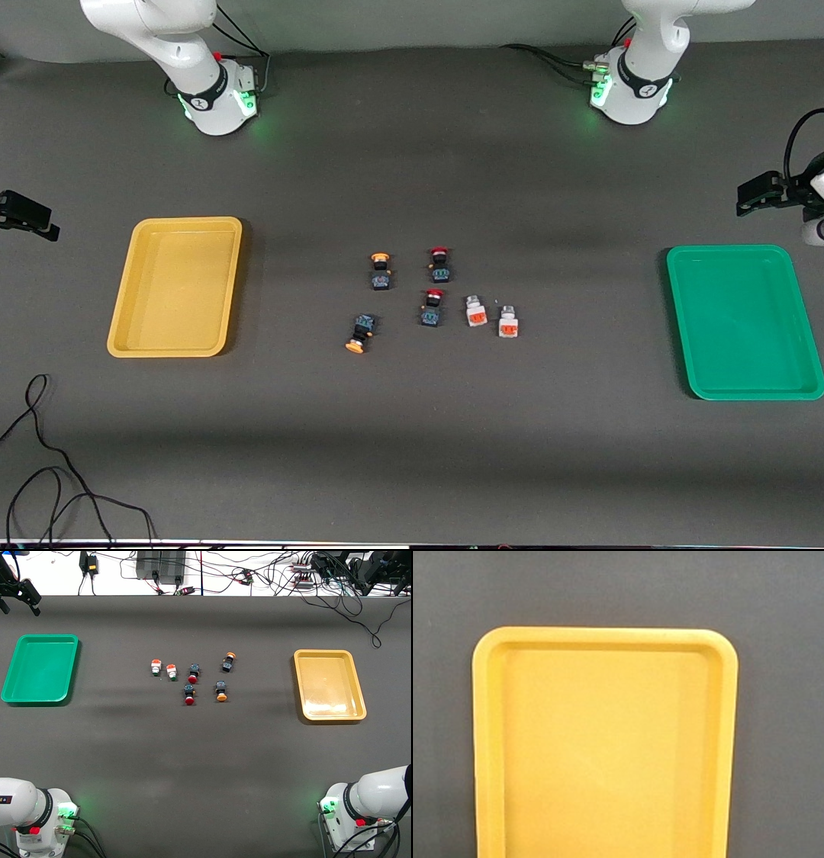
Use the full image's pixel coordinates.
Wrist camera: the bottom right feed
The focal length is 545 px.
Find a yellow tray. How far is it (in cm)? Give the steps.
Position in the image: (603, 778)
Edges: (474, 780), (731, 784)
Size in pixels = √((731 - 474)² + (784 - 780)²) = 257 px
True size ≈ 26.5 cm
Distance = focal length × true size / size in pixels = 545 × 26.5 / 257 = 56.2 cm
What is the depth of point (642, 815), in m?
0.595
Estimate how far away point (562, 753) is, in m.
0.585
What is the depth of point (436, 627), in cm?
57.0
